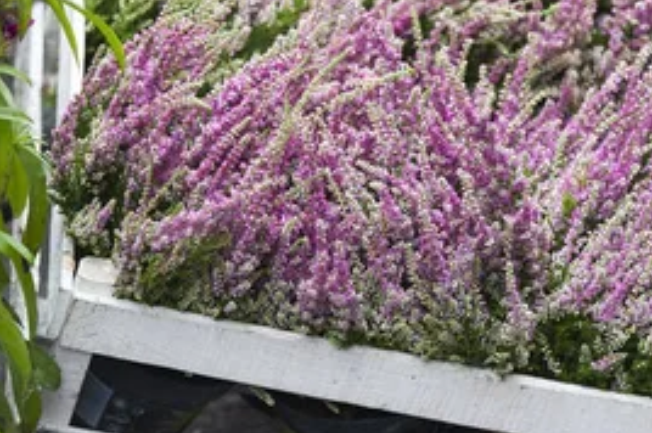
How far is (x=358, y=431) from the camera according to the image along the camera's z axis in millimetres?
2038

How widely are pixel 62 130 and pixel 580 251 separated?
578mm

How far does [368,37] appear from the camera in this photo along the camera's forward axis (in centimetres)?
215

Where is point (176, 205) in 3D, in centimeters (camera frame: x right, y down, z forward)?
(-16, -1, 198)

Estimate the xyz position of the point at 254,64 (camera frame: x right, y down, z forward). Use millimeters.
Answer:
(-80, -169, 2088)

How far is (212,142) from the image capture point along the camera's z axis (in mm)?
2004

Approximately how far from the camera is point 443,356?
77.3 inches

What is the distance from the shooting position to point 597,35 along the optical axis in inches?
91.5

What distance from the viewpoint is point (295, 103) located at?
207 cm

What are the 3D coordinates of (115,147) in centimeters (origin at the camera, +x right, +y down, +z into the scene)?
(-23, -7, 202)

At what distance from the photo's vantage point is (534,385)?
1952 millimetres

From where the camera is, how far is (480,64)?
2.27 meters

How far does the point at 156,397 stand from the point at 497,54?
610 millimetres

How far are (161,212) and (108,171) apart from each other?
9 centimetres

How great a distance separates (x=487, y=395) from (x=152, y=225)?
39 cm

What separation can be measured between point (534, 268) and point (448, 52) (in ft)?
1.20

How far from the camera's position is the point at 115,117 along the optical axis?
2030 mm

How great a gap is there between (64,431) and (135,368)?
10 cm
